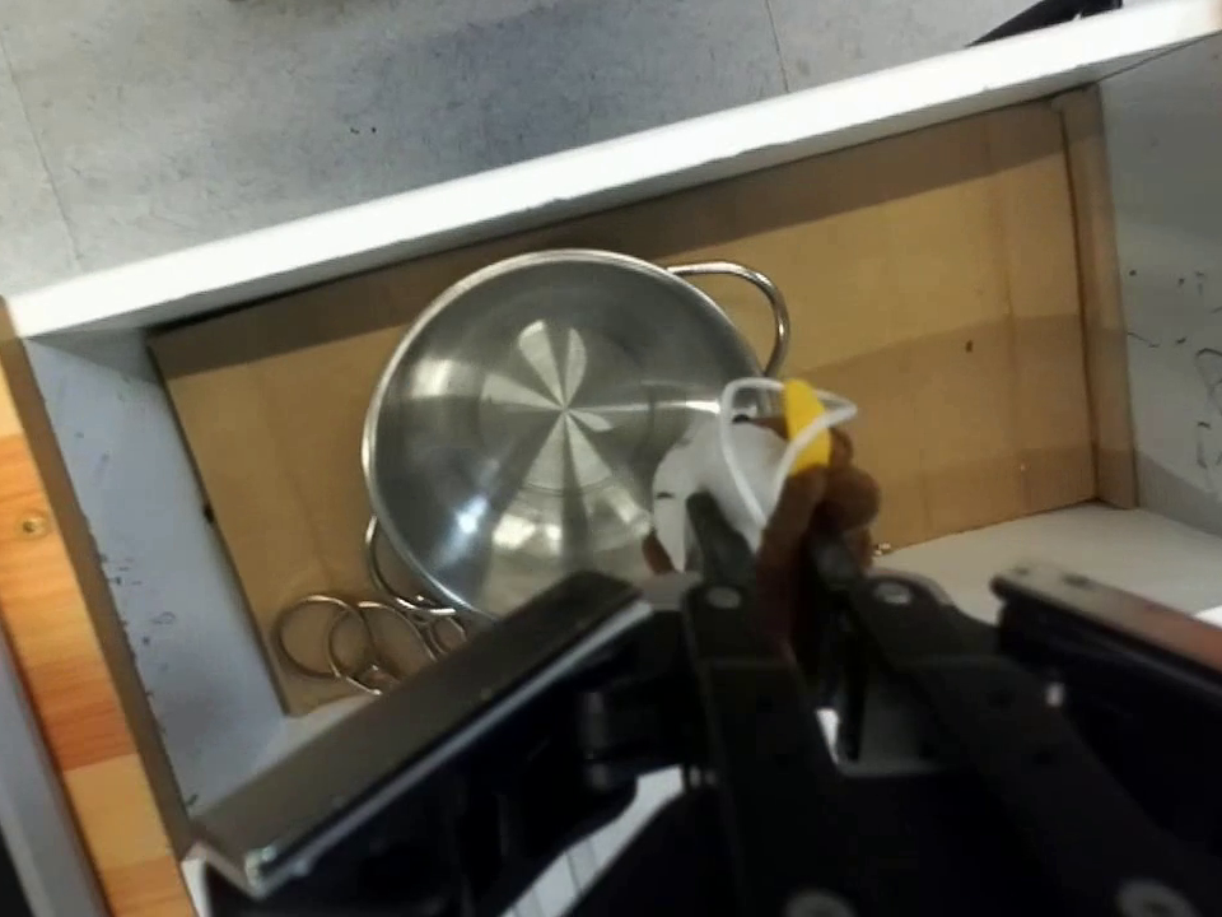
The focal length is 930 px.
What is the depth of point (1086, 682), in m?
0.100
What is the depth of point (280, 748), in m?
0.320
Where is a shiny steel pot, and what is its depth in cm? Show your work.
Location: (559, 367)
Edges: (433, 598), (649, 262)
Size in pixels = sqrt((649 - 433)^2 + (598 - 262)^2) = 399 px
Physical size: about 11.7 cm
Distance = focal length * physical size / size in pixels = 930 * 11.7 / 399 = 27.3 cm
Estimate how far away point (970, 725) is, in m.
0.096
